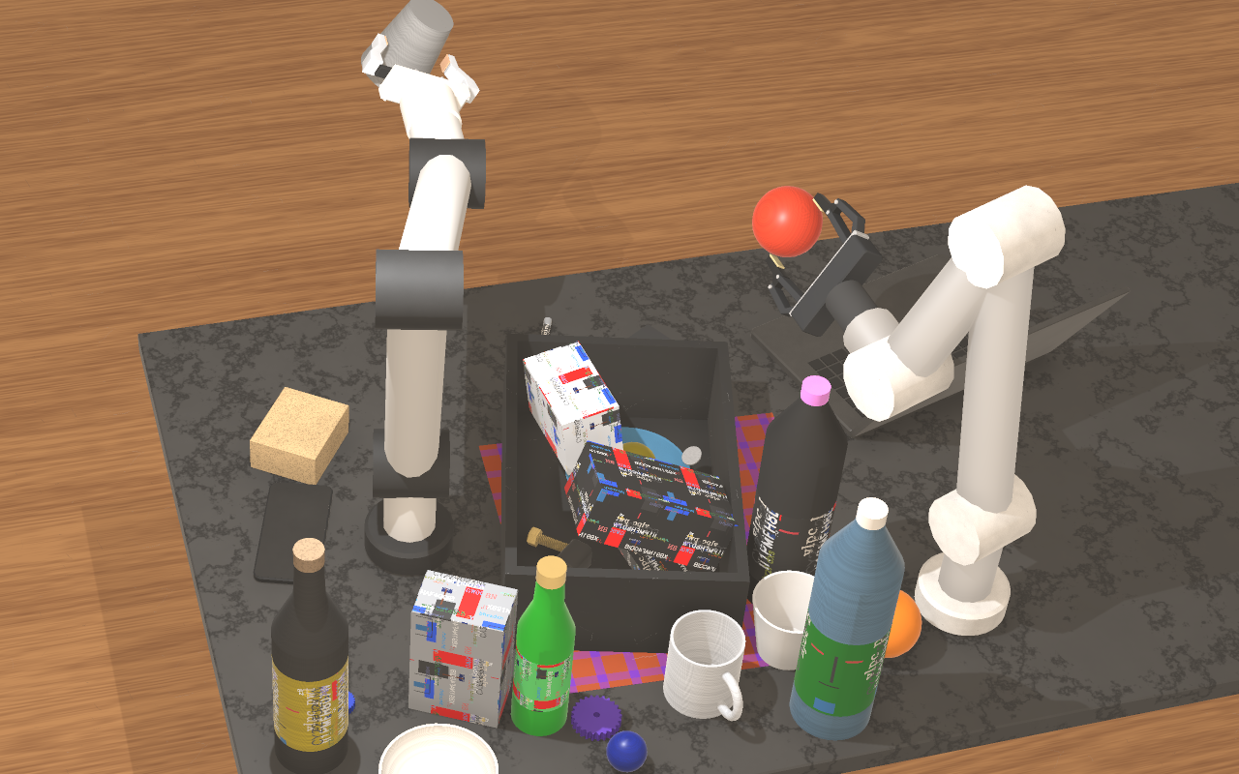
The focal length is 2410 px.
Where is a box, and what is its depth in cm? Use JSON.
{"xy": [649, 507], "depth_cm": 258.5}
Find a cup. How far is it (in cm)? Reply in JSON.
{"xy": [781, 616], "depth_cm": 266.6}
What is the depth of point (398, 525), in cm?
266.3
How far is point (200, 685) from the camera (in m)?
3.54
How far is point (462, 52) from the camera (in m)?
4.74
